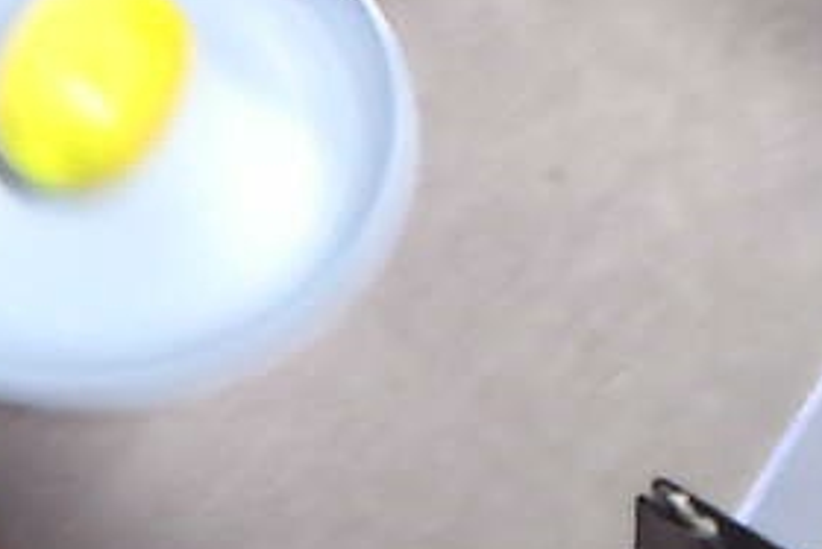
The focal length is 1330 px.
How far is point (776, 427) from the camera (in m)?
0.491
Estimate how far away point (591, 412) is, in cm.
48.6
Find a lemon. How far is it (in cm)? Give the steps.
Location: (92, 66)
Opposite edges: (4, 39), (167, 121)
Apparent size = √((167 - 4)² + (121 - 39)²) = 182 px
True size ≈ 5.9 cm
Depth = focal length × true size / apparent size = 1330 × 5.9 / 182 = 43.1 cm
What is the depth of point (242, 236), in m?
0.465
